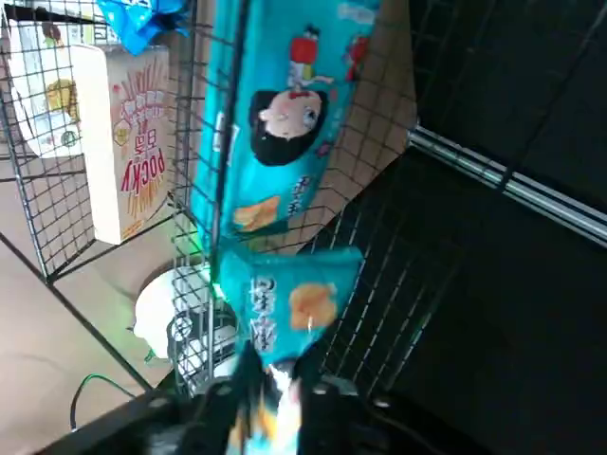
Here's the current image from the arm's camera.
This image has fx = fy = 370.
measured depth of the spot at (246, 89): 11.0 centimetres
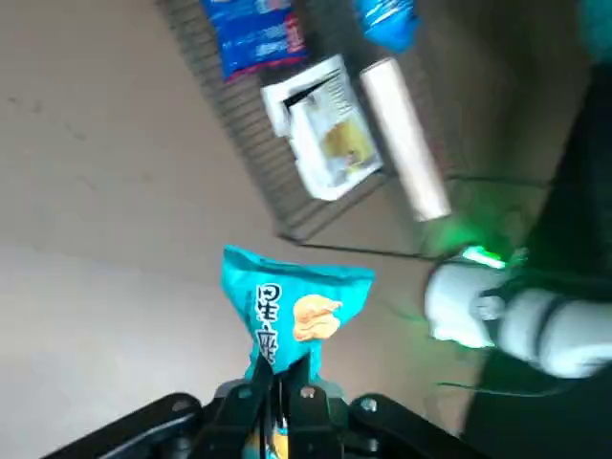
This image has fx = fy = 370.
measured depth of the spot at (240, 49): 39.1 centimetres
